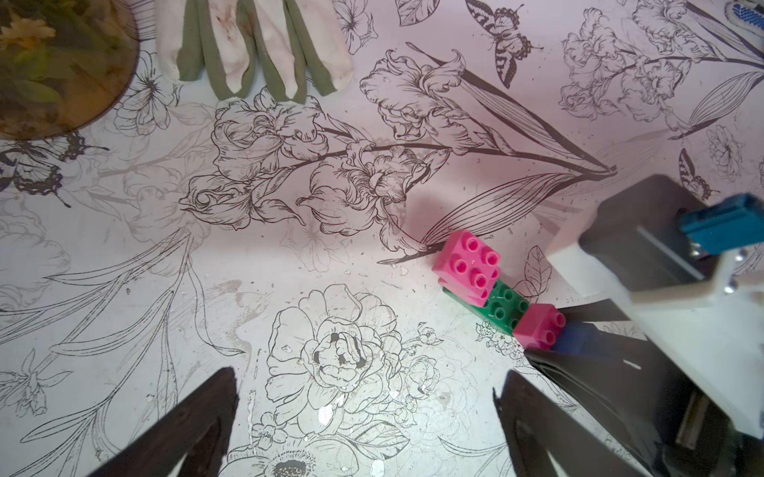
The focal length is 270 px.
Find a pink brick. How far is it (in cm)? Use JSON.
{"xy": [539, 326], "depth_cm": 18.9}
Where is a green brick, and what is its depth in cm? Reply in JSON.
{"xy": [505, 309], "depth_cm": 20.9}
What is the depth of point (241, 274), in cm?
20.4
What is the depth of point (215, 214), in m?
0.205
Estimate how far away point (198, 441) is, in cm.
7.7
